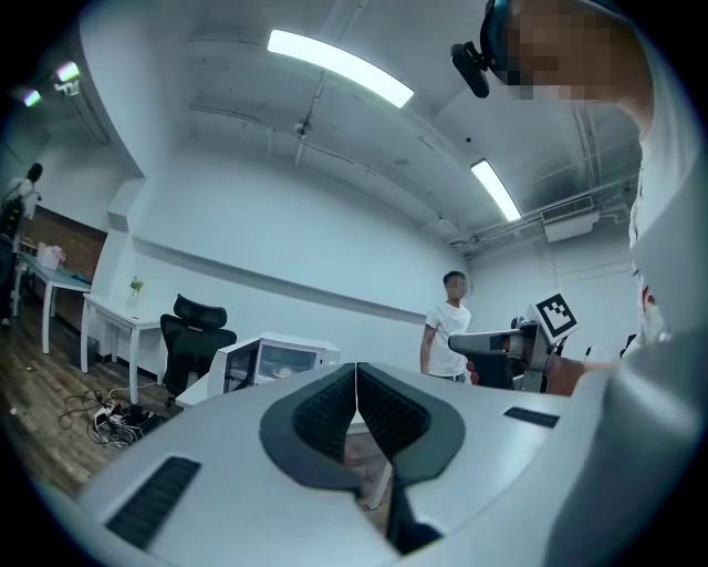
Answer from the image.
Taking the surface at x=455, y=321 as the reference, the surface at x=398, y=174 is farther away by 2.8 ft.
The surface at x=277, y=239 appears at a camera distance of 5.7 ft.
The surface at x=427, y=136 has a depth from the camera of 5.0 ft.
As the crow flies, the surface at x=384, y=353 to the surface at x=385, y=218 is 6.6 ft.
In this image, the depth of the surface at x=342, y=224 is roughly 6.9 ft.
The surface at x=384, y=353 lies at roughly 7.4 ft from the camera.
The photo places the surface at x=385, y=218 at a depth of 8.0 ft.
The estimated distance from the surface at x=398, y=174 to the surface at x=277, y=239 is 6.2 ft.
